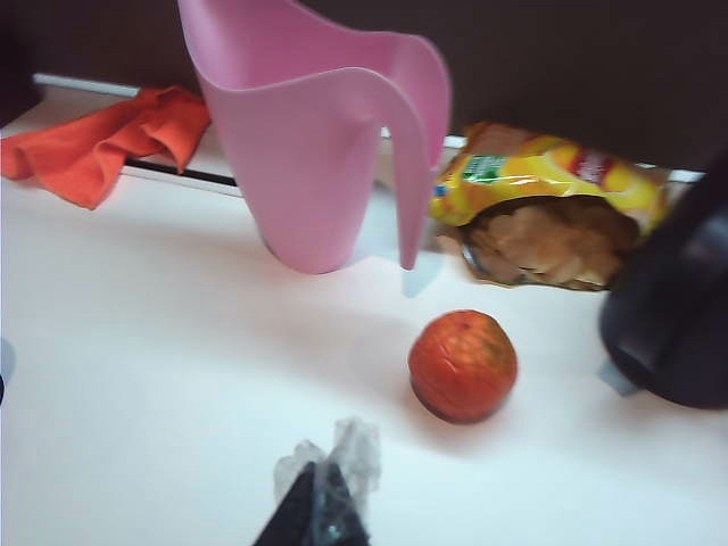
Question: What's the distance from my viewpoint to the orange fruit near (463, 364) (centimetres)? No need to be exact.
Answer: ~33 centimeters

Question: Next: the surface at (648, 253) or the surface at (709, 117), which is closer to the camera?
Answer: the surface at (648, 253)

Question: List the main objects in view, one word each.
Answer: Pitcher, cloth, bag, fruit

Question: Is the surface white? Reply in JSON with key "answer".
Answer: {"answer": "yes"}

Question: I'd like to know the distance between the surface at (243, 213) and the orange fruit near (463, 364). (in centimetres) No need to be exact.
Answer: ~31 centimeters

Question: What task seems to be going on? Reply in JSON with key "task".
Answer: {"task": "possibly reaching for an item on the table"}

